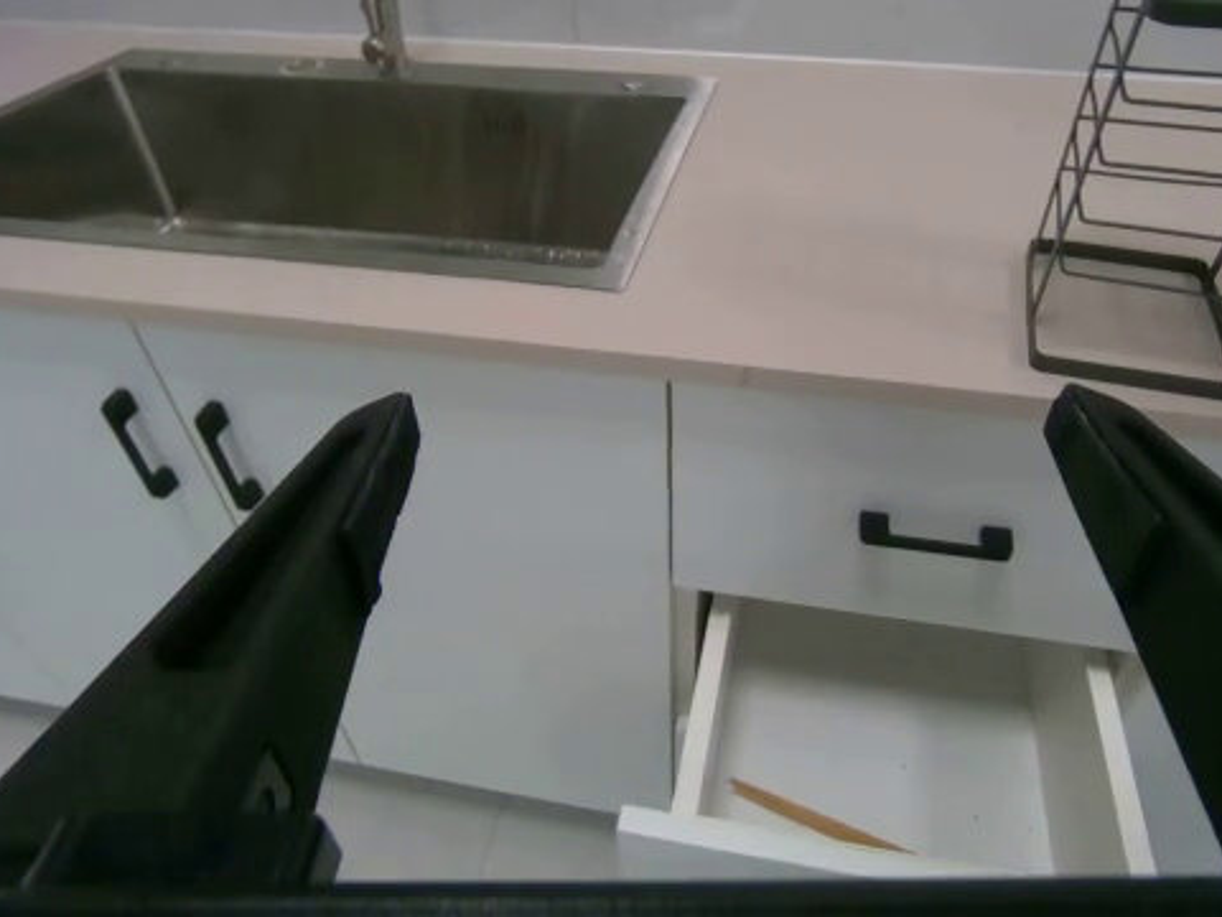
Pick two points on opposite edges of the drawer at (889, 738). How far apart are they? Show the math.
True size ~ 32.0 cm
Edges: (686, 738), (1123, 738)
Apparent size = 1123 - 686 = 437 px
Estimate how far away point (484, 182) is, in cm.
90.4
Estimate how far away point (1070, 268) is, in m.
0.57
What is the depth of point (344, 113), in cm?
88.5
